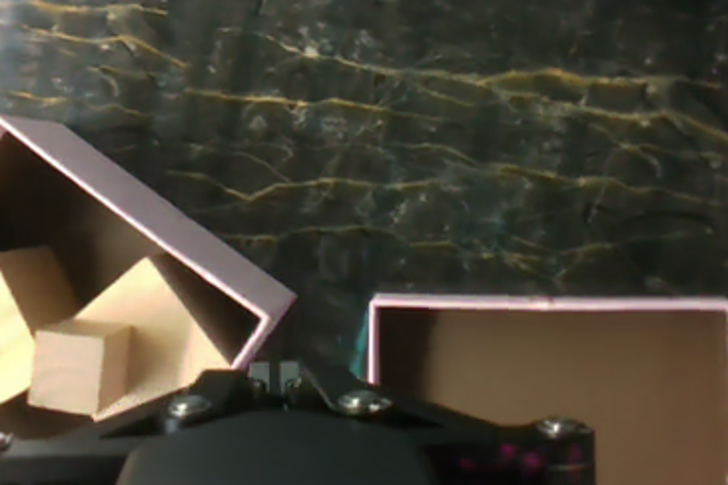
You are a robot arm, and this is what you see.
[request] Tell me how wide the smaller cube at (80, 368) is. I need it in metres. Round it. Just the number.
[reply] 0.04
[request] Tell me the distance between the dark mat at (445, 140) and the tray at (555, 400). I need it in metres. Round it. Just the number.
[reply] 0.13
